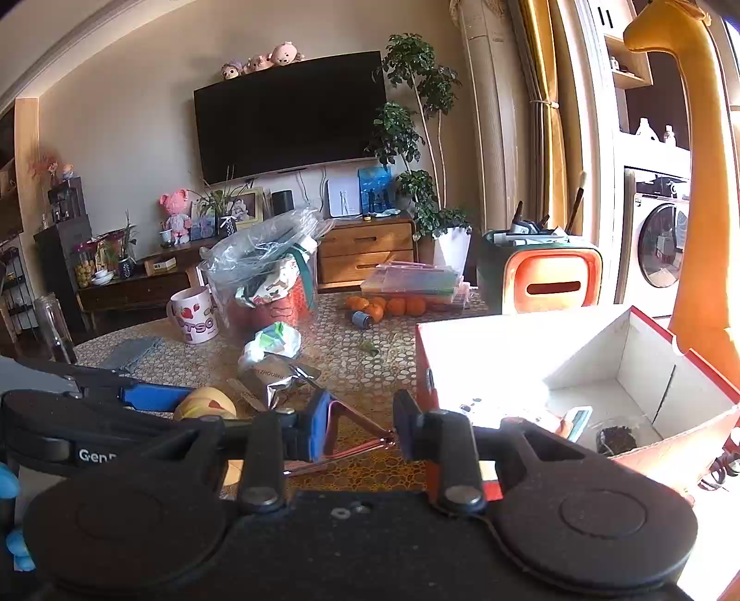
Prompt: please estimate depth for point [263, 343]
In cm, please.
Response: Its depth is about 49.2 cm.

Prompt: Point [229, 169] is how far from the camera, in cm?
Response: It's about 189.7 cm away.

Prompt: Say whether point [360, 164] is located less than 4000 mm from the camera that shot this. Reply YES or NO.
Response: YES

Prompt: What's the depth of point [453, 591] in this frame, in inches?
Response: 1.4 in.

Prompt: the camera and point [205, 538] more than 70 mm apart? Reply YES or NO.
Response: NO

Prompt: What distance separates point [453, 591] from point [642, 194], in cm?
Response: About 192.2 cm.

